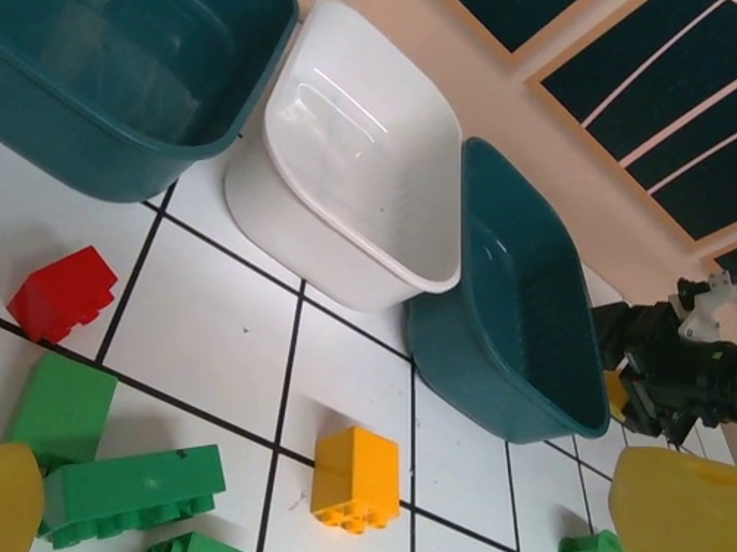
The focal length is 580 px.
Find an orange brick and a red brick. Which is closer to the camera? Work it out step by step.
Orange brick: pixel (357, 477), depth ≈ 28.0 cm
Red brick: pixel (63, 292), depth ≈ 22.9 cm
Depths: 22.9 < 28.0
Closer: red brick
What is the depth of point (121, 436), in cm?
24.7
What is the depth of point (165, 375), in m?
0.275
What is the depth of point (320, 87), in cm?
49.8
